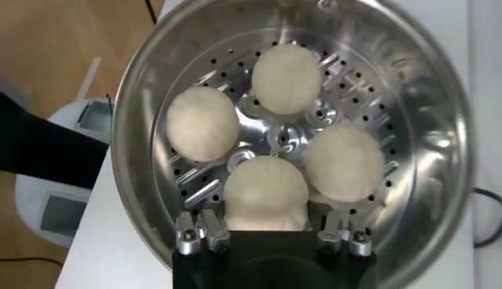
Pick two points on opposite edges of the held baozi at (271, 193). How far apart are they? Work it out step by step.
True size ≈ 7.9 cm
Edges: (223, 193), (308, 193)
Size in the image = 308 - 223 = 85 px
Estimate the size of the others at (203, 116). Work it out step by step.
True size ≈ 7.5 cm
Edges: (203, 86), (203, 162)
Size in the image = 162 - 86 = 76 px
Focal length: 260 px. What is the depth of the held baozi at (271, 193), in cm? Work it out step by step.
Depth = focal length × true size / size in the image = 260 × 7.9 / 85 = 24.2 cm
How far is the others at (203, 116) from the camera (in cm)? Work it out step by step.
Depth = focal length × true size / size in the image = 260 × 7.5 / 76 = 25.7 cm
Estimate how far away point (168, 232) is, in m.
0.222
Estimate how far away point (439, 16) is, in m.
0.504
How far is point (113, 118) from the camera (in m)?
0.214
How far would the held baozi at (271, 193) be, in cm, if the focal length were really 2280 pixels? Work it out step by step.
Depth = focal length × true size / size in the image = 2280 × 7.9 / 85 = 211.9 cm
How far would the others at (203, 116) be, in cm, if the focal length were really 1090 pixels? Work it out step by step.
Depth = focal length × true size / size in the image = 1090 × 7.5 / 76 = 107.6 cm
